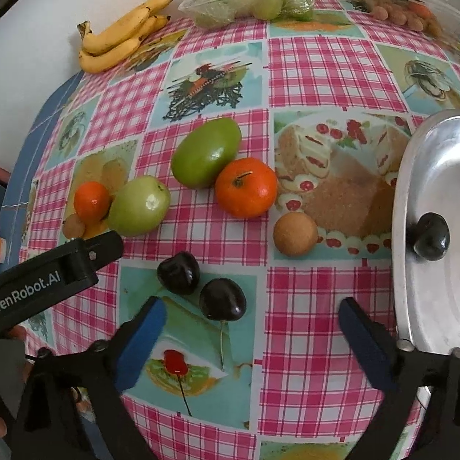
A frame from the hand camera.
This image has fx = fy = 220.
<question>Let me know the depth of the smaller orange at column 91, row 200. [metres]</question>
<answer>Estimated at 0.153 m.</answer>
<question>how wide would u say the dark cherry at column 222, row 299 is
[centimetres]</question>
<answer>It measures about 2.7 cm.</answer>
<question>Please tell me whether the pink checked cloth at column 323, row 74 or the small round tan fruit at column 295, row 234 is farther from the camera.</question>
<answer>The pink checked cloth is further away.</answer>
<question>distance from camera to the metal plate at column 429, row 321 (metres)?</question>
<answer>That's 0.104 m.</answer>
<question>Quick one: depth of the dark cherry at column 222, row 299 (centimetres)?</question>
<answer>I'd say 12.0 cm.</answer>
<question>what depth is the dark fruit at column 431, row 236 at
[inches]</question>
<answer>The dark fruit at column 431, row 236 sits about 3.9 in away.</answer>
